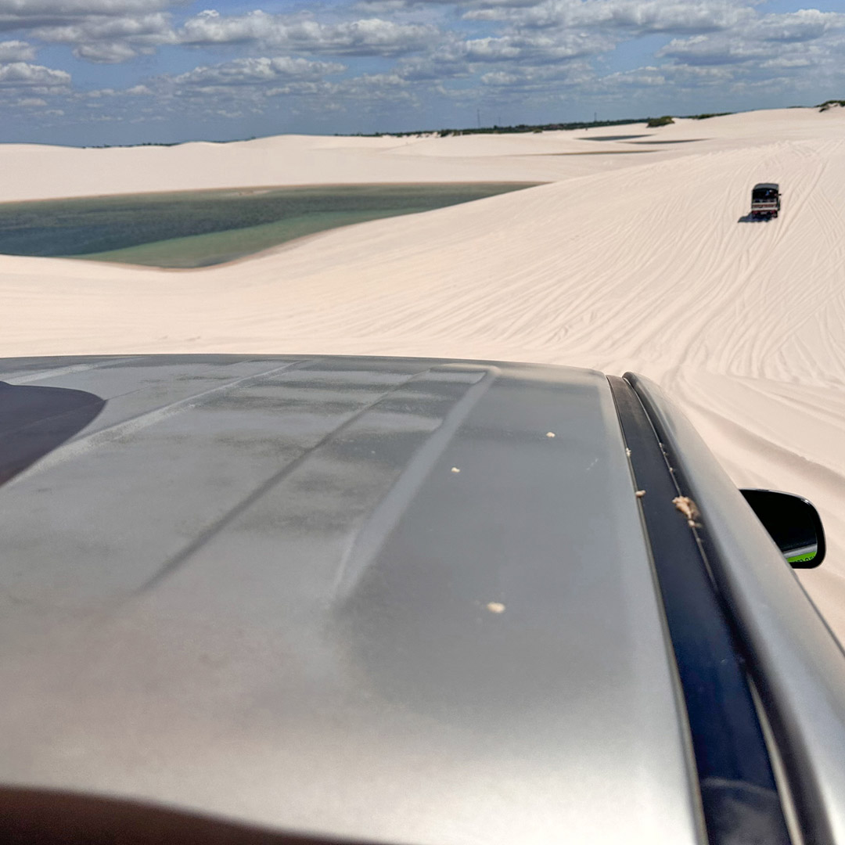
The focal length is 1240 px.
Question: Range to the black mirror housing? Roughly is fine. Reply in plain English.
Answer: Maybe 9 feet.

